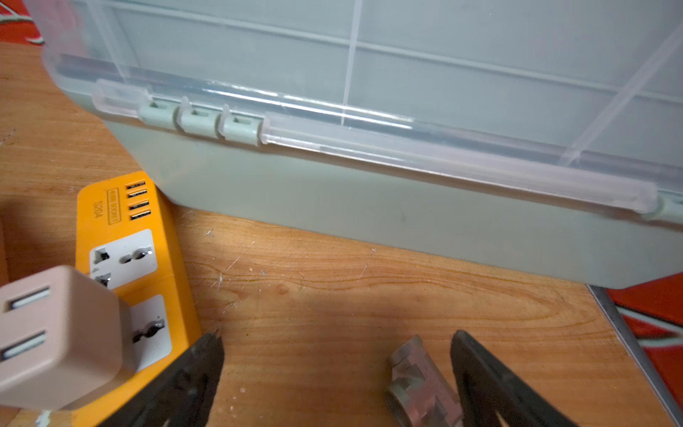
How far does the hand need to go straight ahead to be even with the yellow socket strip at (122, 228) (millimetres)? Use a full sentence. In the gripper's forward direction, the gap from the tips to the yellow socket strip at (122, 228) measures 78 millimetres.
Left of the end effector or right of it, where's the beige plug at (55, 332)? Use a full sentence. To line up with the beige plug at (55, 332), the gripper must shift left.
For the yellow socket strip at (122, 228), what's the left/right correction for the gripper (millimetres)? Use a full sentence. The side offset from the fingertips to the yellow socket strip at (122, 228) works out to 147 millimetres to the left.
